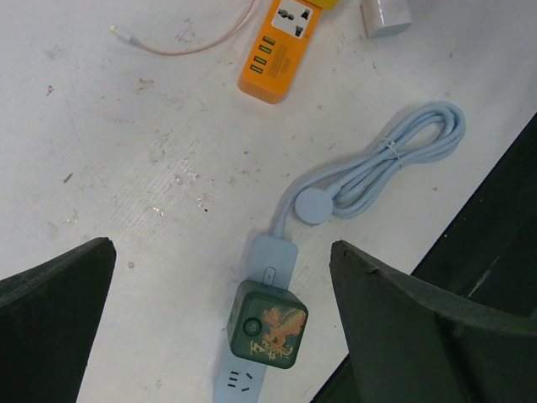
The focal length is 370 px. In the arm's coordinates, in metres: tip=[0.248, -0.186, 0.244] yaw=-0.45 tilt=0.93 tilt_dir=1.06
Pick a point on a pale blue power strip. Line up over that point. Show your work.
Pale blue power strip: at (344, 200)
Spot straight below the gripper: (212, 229)
Gap right in the picture ≈ 0.132 m
Gap up in the picture ≈ 0.030 m
Picture right, in the arm's axes = (cos(yaw), sin(yaw)) = (cos(-0.45), sin(-0.45)) = (0.900, -0.435)
Picture up, in the arm's axes = (-sin(yaw), cos(yaw)) = (0.435, 0.900)
Move = gap right * picture right + gap up * picture up = 0.132 * (0.900, -0.435) + 0.030 * (0.435, 0.900) = (0.132, -0.030) m
New position = tip + move = (0.248, -0.186) + (0.132, -0.030) = (0.380, -0.216) m
Length of the move = sqrt(0.132^2 + (-0.030)^2) = 0.135 m
Lined up already (within 0.02 m)? 0.135 >= 0.02, so no
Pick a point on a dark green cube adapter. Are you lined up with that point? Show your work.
Dark green cube adapter: at (268, 313)
Spot straight below the gripper: (212, 229)
Gap right in the picture ≈ 0.046 m
Gap up in the picture ≈ -0.067 m
Picture right, in the arm's axes = (cos(yaw), sin(yaw)) = (cos(-0.45), sin(-0.45)) = (0.900, -0.435)
Picture up, in the arm's axes = (-sin(yaw), cos(yaw)) = (0.435, 0.900)
Move = gap right * picture right + gap up * picture up = 0.046 * (0.900, -0.435) + (-0.067) * (0.435, 0.900) = (0.012, -0.080) m
New position = tip + move = (0.248, -0.186) + (0.012, -0.080) = (0.260, -0.266) m
Length of the move = sqrt(0.012^2 + (-0.080)^2) = 0.081 m
Lined up (within 0.02 m)? 0.081 >= 0.02, so no
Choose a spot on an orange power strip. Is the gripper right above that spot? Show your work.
Orange power strip: at (294, 13)
Spot straight below the gripper: (212, 229)
Gap right in the picture ≈ 0.077 m
Gap up in the picture ≈ 0.213 m
Picture right, in the arm's axes = (cos(yaw), sin(yaw)) = (cos(-0.45), sin(-0.45)) = (0.900, -0.435)
Picture up, in the arm's axes = (-sin(yaw), cos(yaw)) = (0.435, 0.900)
Move = gap right * picture right + gap up * picture up = 0.077 * (0.900, -0.435) + 0.213 * (0.435, 0.900) = (0.162, 0.158) m
New position = tip + move = (0.248, -0.186) + (0.162, 0.158) = (0.410, -0.028) m
Length of the move = sqrt(0.162^2 + 0.158^2) = 0.226 m
Lined up (within 0.02 m)? 0.226 >= 0.02, so no
